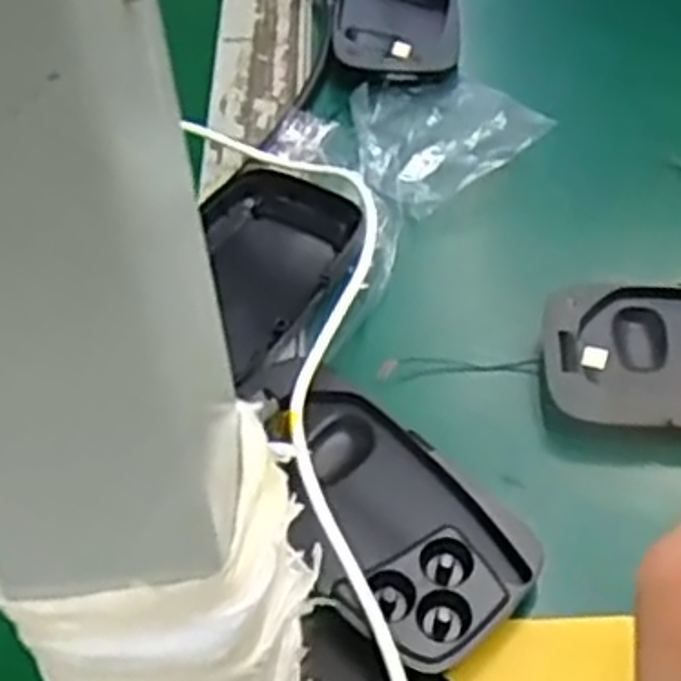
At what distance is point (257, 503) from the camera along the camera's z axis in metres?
0.195

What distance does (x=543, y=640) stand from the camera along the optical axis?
0.284 m

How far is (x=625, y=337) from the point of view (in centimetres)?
34.5

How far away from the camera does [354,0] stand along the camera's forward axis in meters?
0.480

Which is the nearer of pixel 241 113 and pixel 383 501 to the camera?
pixel 383 501

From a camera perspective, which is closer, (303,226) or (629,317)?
(629,317)

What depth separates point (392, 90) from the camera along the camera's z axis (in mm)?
436

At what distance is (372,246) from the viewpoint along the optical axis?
0.367 meters

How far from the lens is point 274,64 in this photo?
46.1cm

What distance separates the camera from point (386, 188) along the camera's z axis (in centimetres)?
40.0

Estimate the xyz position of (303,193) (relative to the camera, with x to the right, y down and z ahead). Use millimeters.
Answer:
(-14, -55, 388)

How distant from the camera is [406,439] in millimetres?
317

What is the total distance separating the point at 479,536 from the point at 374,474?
3.9 cm

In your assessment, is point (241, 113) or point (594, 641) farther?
point (241, 113)

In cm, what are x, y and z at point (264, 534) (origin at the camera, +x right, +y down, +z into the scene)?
(-1.4, 3.5, 19.4)

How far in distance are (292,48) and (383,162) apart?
0.094 metres

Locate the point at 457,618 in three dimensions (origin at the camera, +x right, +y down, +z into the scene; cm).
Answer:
(3.1, 7.3, 27.8)

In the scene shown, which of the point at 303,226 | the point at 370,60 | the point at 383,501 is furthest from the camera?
the point at 370,60

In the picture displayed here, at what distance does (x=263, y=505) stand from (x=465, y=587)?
10.6 cm

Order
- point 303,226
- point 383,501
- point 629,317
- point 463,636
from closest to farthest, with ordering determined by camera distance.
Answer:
point 463,636, point 383,501, point 629,317, point 303,226

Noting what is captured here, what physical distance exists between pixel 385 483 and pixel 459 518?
26mm

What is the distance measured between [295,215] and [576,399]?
12.9 centimetres
